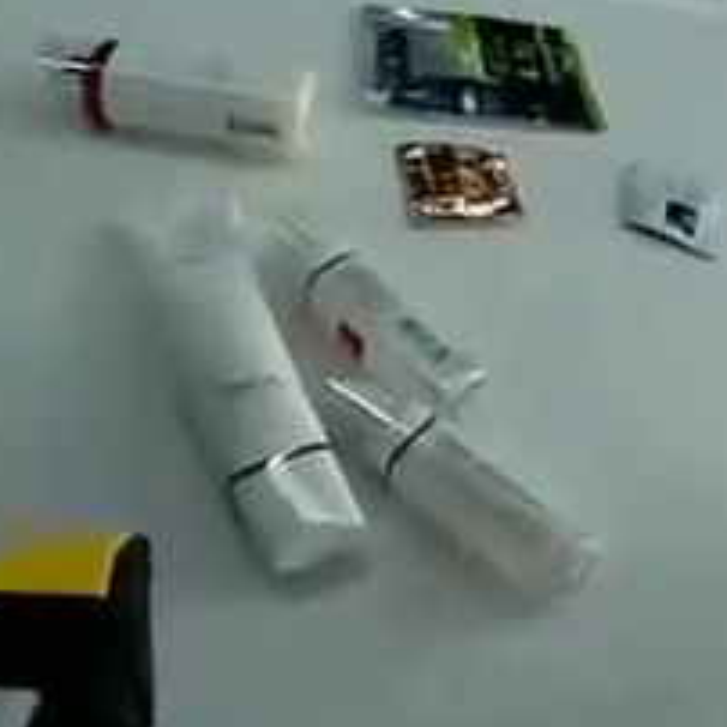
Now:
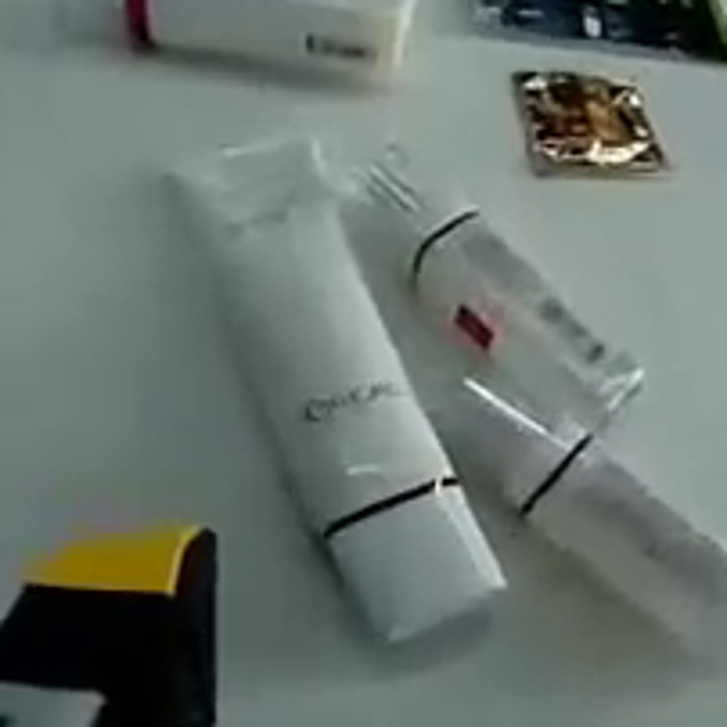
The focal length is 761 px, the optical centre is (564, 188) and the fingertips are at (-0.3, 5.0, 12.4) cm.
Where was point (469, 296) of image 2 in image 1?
[347, 315]
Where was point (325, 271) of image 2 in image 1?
[238, 299]
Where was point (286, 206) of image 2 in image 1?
[208, 250]
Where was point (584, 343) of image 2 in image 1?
[432, 348]
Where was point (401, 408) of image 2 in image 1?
[290, 397]
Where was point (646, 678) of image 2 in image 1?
[485, 614]
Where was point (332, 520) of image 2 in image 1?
[236, 471]
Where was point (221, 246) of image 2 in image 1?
[157, 281]
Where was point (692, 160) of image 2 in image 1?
[547, 211]
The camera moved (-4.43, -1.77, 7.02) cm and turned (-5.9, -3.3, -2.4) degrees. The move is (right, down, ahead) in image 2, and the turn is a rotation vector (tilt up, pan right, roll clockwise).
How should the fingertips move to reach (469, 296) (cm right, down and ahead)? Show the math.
Match in image 1: (347, 315)
Lens distortion: too large to triangulate
Depth ≈ 24.7 cm
Right of the camera = (x - centre x) · depth / focal length = (469 - 564) · 24.7 / 761 = -3.1 cm
Down from the camera = (y - centre y) · depth / focal length = (296 - 188) · 24.7 / 761 = 3.5 cm
Offset = (right, down, depth) - fingertips = (-3.1, 3.5, 24.7) - (-0.3, 5.0, 12.4) = (-2.8, -1.5, 12.3) cm
Between the fingers? no
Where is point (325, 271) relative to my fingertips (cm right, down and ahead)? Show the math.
Match in image 1: (238, 299)
Lens distortion: too large to triangulate
Depth ≈ 23.8 cm
Right of the camera ≈ -7.8 cm
Down from the camera ≈ 2.7 cm
Offset = (right, down, depth) - fingertips = (-7.8, 2.7, 23.8) - (-0.3, 5.0, 12.4) = (-7.5, -2.3, 11.4) cm
Between the fingers? no
